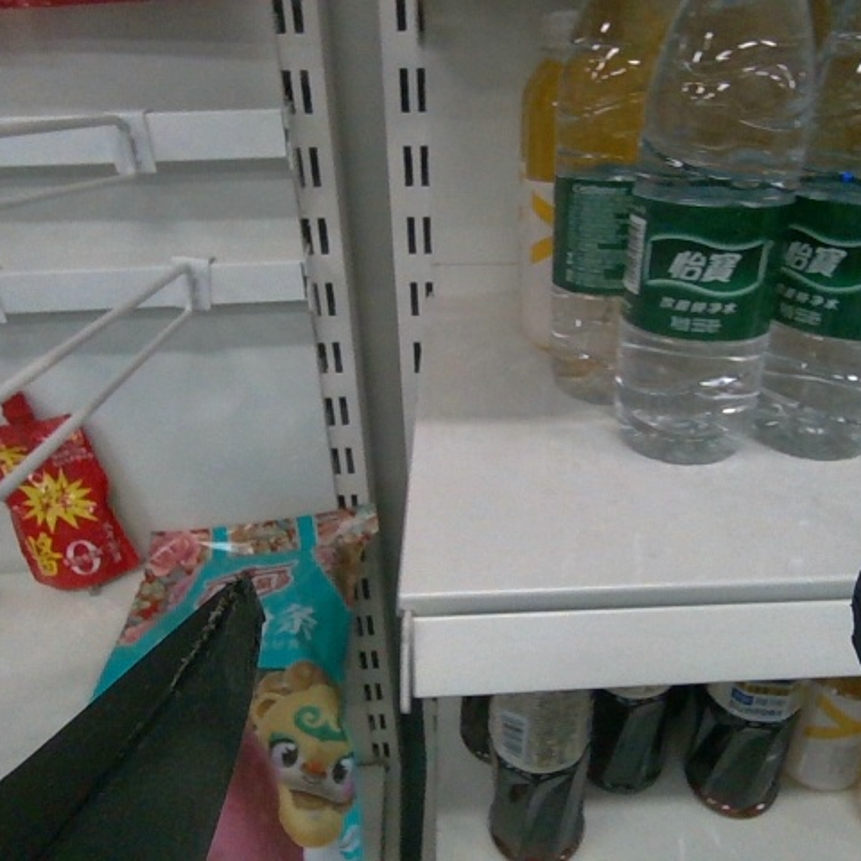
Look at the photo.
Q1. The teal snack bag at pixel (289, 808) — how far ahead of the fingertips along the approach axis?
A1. Still 16.9 centimetres.

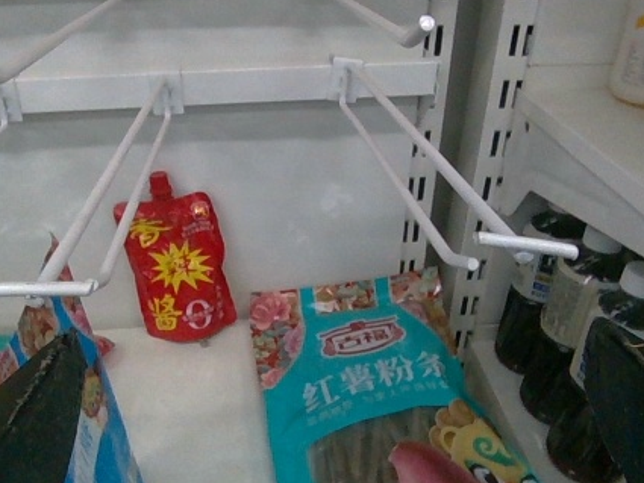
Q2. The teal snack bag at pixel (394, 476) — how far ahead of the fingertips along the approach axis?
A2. Still 20.3 centimetres.

